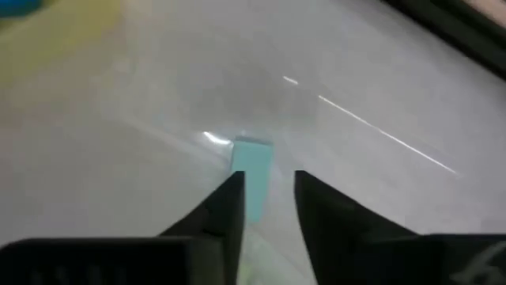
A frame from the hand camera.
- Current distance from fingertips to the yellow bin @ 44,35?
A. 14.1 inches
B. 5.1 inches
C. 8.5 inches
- C. 8.5 inches
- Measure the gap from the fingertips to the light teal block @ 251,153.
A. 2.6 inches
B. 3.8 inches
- B. 3.8 inches
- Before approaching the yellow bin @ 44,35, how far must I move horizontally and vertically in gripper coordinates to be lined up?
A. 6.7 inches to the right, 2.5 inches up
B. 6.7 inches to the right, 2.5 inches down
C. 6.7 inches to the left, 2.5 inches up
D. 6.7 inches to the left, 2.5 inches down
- C. 6.7 inches to the left, 2.5 inches up
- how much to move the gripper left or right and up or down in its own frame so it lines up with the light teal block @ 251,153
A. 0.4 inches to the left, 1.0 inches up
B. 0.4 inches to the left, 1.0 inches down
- B. 0.4 inches to the left, 1.0 inches down
